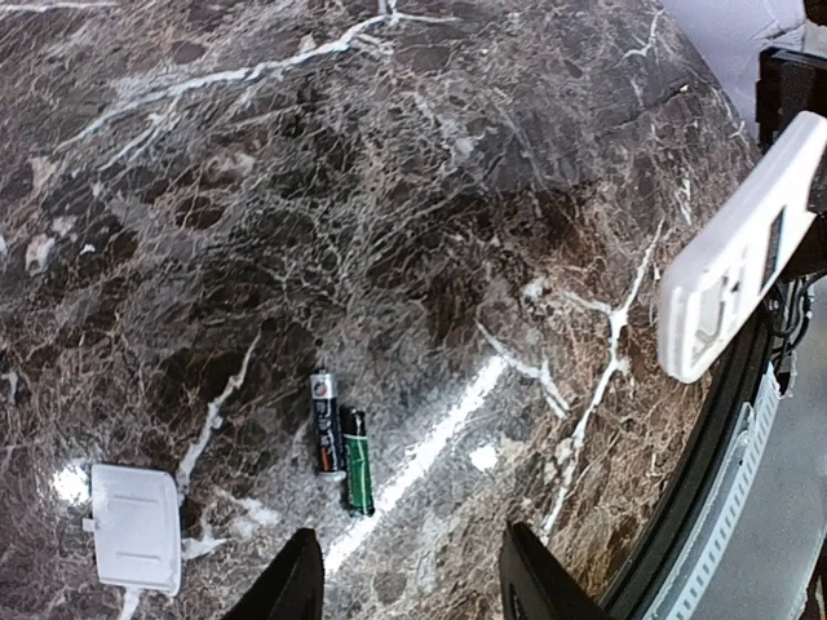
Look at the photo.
(1) gripper pushed 0.1 m where it points... still short of the battery seen at (354, 433)? (Y/N)
Solution: N
(2) left or right of the jaws: the battery seen at (354, 433)
Solution: left
